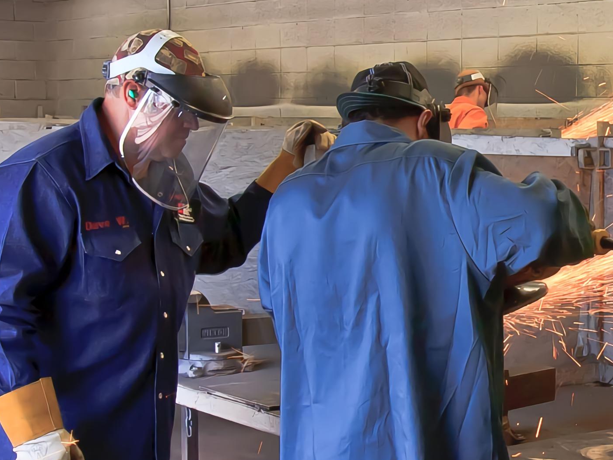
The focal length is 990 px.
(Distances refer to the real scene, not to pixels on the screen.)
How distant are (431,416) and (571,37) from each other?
633cm

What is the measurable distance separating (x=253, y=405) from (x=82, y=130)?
76 centimetres

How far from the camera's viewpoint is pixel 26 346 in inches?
71.9

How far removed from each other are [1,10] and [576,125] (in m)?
8.49

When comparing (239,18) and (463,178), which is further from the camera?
(239,18)

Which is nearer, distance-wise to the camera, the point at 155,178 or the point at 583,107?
the point at 155,178

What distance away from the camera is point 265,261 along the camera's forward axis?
5.79 feet

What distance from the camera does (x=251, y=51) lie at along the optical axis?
9.90m

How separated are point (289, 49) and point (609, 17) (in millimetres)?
3373

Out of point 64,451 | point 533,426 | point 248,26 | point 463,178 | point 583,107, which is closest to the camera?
point 463,178

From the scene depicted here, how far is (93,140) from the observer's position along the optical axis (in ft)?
6.37

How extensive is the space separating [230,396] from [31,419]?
683mm

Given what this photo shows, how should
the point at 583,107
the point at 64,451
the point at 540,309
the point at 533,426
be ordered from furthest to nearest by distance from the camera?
1. the point at 583,107
2. the point at 540,309
3. the point at 533,426
4. the point at 64,451

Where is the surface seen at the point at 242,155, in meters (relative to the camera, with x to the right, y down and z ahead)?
(-0.22, -0.26, 3.52)

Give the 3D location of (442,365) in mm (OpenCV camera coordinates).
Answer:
(212, 212, 1531)

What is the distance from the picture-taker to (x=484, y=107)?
227 inches

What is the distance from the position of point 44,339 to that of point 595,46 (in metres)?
6.10

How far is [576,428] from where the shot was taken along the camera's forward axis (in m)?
2.32

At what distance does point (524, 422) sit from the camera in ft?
7.87

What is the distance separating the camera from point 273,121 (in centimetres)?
750

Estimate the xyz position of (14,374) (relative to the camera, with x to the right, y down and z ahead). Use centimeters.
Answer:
(-52, 26, 181)

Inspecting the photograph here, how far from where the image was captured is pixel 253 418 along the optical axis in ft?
7.55

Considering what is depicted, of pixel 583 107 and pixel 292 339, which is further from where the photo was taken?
pixel 583 107
